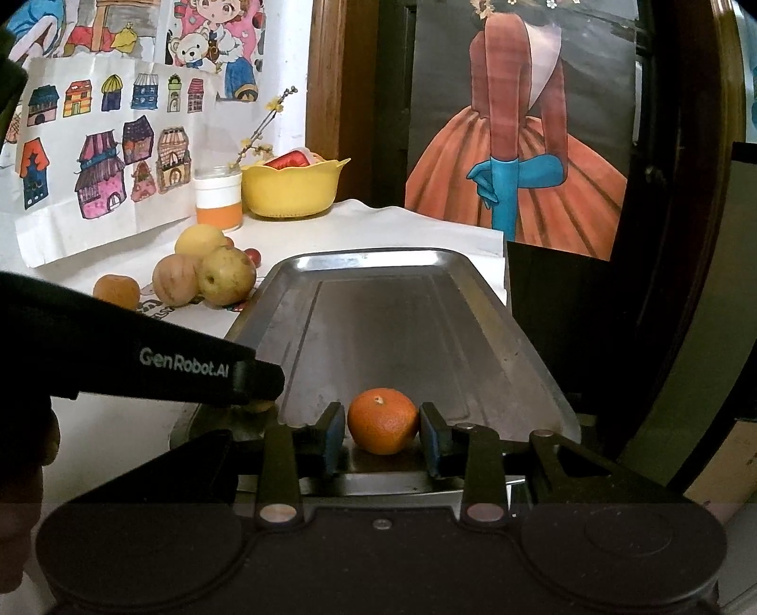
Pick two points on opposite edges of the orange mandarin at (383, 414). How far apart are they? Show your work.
Real size ≈ 2.7 cm
Opposite edges: (383, 387), (383, 455)
Size in pixels = 455 - 387 = 68 px
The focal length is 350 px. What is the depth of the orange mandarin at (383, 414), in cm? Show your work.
Distance from the camera = focal length · real size / size in pixels = 350 · 2.7 / 68 = 13.9 cm
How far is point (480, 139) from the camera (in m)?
0.78
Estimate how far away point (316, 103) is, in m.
0.64
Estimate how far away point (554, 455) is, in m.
0.07
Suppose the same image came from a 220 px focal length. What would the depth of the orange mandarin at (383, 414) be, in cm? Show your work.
Distance from the camera = focal length · real size / size in pixels = 220 · 2.7 / 68 = 8.7 cm
